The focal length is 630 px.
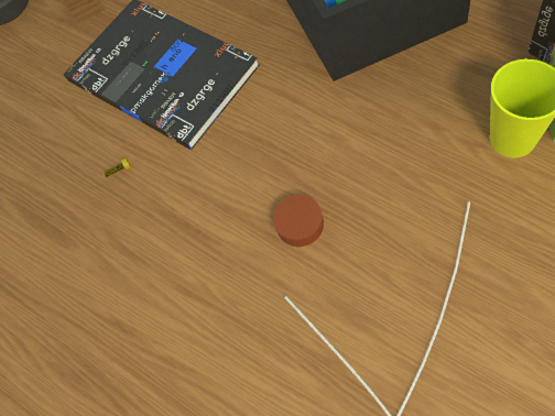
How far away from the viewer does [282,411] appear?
66.1 centimetres

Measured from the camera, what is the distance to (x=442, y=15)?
79.5cm

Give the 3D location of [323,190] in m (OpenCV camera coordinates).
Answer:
(0.056, -0.021, 0.760)

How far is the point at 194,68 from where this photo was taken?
2.795 feet

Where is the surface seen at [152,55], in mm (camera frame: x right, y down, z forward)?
(-170, -209, 874)

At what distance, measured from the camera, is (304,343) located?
0.686 meters

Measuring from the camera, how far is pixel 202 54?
2.822 ft

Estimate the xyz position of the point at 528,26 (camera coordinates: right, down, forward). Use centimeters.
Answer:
(33.2, -24.0, 80.9)

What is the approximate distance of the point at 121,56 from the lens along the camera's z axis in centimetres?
88.2

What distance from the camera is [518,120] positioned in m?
0.646

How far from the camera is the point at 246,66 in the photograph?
83.9 cm

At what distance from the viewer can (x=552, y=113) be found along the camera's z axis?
63.7 cm
